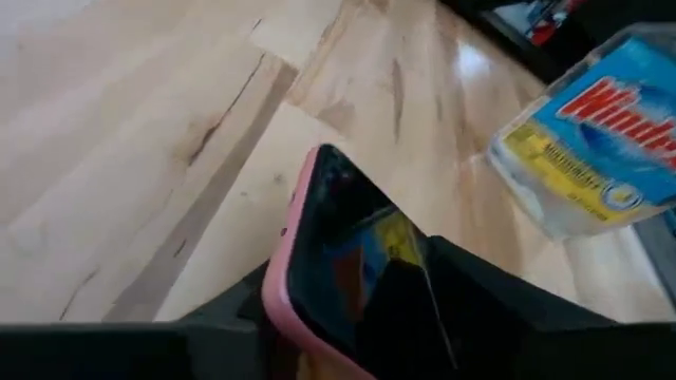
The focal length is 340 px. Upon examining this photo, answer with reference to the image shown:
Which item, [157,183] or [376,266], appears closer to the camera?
[376,266]

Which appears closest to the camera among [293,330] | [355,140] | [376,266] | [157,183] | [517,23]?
[293,330]

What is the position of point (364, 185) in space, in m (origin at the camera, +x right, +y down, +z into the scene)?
(0.007, -0.003, 0.103)

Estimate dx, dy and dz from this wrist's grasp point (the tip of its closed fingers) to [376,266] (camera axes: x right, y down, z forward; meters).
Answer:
(-0.001, -0.001, -0.024)

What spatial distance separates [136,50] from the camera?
143mm

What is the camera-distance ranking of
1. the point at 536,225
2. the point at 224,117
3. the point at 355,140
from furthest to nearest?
the point at 536,225 > the point at 355,140 > the point at 224,117

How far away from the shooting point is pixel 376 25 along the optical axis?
0.291 m

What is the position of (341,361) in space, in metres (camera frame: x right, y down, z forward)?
(0.000, 0.033, 0.066)

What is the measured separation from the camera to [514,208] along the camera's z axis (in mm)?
240

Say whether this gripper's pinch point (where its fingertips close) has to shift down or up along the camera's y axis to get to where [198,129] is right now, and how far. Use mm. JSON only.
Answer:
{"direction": "up", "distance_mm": 45}

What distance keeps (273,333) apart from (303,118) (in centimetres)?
12.8

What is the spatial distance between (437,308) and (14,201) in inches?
4.67

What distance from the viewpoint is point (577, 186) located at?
221mm

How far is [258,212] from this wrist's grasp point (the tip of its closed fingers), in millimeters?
48

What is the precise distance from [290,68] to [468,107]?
0.174 m

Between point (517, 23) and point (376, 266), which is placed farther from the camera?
point (517, 23)

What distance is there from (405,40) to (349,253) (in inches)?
10.92

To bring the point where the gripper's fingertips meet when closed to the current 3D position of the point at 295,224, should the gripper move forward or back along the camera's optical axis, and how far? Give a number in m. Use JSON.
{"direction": "back", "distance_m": 0.034}

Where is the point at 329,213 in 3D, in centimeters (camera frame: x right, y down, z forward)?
(-0.3, 0.5, 8.4)

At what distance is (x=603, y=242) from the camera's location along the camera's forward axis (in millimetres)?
290

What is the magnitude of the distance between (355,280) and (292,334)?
0.020 m

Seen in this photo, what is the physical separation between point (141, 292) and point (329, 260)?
0.060 meters

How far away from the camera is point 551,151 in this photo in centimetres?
22.3

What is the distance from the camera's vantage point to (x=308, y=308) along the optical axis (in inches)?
2.48

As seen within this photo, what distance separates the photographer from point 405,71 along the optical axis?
0.269 meters

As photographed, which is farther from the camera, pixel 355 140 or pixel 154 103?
pixel 355 140

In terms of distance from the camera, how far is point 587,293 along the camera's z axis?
0.228 meters
